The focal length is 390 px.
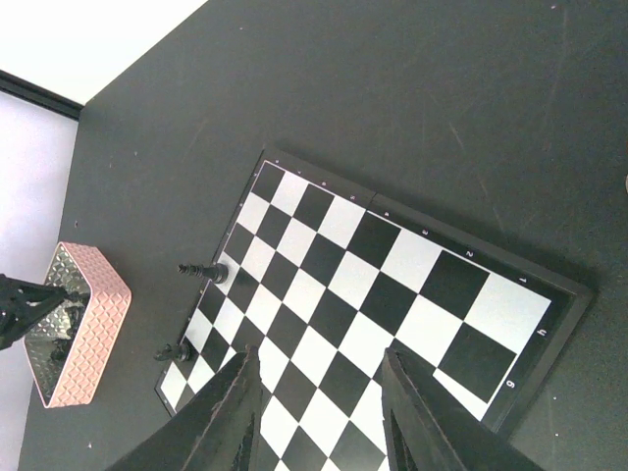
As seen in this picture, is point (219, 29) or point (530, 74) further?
point (219, 29)

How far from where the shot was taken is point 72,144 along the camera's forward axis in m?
0.83

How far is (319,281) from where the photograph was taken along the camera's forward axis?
0.29 m

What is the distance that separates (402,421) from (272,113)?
35.7 centimetres

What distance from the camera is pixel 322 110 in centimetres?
34.7

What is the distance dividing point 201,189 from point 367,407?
30.4 centimetres

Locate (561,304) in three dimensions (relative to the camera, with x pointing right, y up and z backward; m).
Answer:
(0.126, -0.034, -0.191)

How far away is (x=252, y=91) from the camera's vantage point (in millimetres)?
420

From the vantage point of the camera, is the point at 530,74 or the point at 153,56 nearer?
the point at 530,74

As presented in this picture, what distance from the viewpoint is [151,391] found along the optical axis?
42.6cm

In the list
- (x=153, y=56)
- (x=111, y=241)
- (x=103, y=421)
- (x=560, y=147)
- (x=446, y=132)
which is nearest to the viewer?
(x=560, y=147)

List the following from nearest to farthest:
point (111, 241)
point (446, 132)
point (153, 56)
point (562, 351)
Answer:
point (562, 351), point (446, 132), point (111, 241), point (153, 56)

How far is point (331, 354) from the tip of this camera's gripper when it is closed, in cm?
18.1

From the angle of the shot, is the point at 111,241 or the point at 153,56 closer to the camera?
the point at 111,241

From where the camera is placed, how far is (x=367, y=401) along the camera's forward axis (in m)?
0.24

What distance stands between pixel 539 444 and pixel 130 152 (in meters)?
0.61

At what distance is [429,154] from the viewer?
27.0 cm

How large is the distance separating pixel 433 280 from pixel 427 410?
0.18 metres

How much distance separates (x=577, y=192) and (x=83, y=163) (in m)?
0.77

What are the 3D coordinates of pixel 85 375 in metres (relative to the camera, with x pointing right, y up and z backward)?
(-0.288, -0.178, -0.488)

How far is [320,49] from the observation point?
1.198 ft

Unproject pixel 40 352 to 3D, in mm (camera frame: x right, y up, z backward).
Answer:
(-407, -175, -574)

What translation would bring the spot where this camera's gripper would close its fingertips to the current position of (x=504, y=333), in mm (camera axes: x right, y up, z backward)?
(102, -18, -109)

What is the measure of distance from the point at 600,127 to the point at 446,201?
91 millimetres

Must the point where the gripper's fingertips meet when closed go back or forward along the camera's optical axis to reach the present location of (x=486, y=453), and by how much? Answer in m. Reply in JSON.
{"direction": "back", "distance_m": 0.045}

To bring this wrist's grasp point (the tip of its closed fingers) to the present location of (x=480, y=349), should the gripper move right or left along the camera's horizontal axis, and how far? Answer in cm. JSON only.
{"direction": "right", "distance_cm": 9.1}

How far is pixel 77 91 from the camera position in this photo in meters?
0.79
